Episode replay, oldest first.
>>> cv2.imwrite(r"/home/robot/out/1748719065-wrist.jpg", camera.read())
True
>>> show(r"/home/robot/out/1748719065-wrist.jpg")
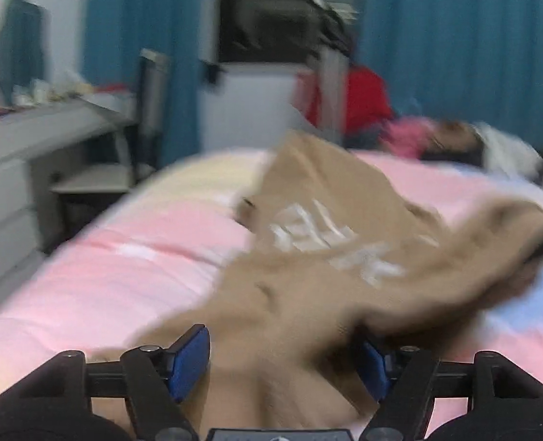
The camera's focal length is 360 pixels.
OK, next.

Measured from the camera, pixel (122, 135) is 1.7 m away.
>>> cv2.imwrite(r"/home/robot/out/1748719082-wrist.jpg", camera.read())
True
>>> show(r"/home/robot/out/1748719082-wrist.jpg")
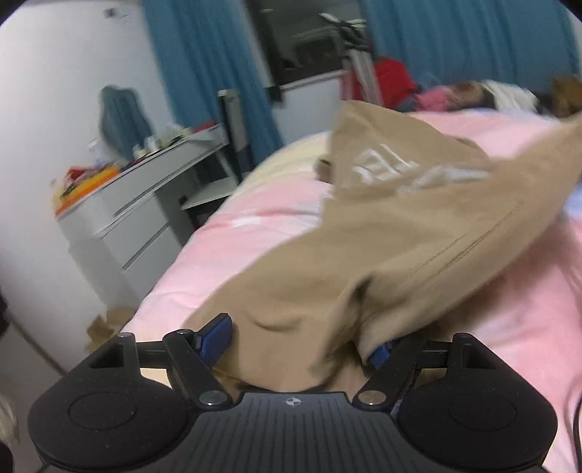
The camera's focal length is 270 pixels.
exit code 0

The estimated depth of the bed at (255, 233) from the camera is 0.3 m.
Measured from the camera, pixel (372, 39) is 1.1 m away.
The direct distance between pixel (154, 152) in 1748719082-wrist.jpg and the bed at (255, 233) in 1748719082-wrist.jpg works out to 1.4 m.
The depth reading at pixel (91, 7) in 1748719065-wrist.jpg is 1.5 m.
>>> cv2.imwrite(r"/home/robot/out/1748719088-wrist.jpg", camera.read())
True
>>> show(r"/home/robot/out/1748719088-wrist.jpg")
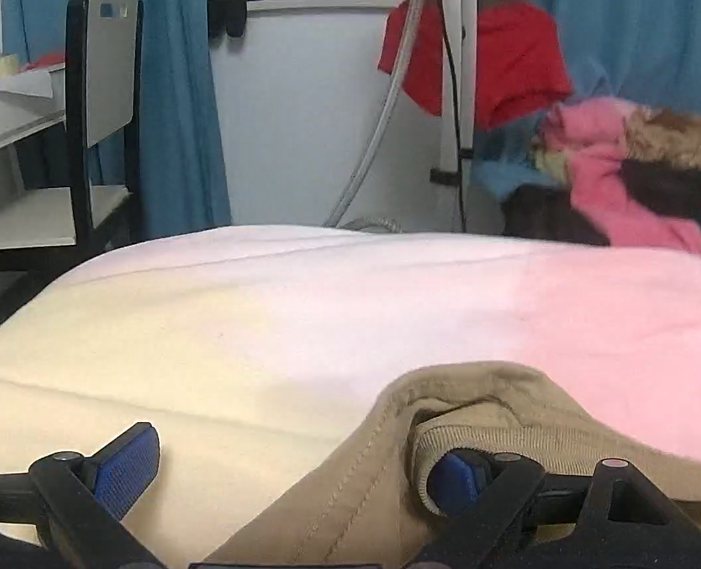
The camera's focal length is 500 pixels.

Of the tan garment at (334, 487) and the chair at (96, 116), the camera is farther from the chair.
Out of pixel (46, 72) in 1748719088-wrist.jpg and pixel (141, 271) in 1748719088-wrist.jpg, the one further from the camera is pixel (46, 72) in 1748719088-wrist.jpg.
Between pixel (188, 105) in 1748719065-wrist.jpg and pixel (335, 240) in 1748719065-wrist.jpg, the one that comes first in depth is pixel (335, 240) in 1748719065-wrist.jpg.
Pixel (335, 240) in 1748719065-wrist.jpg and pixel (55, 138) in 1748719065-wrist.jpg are 1.2 m apart.
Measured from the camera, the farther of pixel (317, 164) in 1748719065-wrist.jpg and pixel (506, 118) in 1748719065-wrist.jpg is pixel (506, 118) in 1748719065-wrist.jpg.
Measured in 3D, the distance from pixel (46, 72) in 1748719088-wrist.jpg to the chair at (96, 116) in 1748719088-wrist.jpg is 0.3 m.
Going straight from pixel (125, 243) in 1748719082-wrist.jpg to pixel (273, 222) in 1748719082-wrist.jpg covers 0.9 m.
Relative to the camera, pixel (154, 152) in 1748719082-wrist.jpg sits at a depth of 1.3 m.
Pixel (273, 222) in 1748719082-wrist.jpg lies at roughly 0.4 m from the camera.
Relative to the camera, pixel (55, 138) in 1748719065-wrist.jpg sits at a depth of 1.2 m.
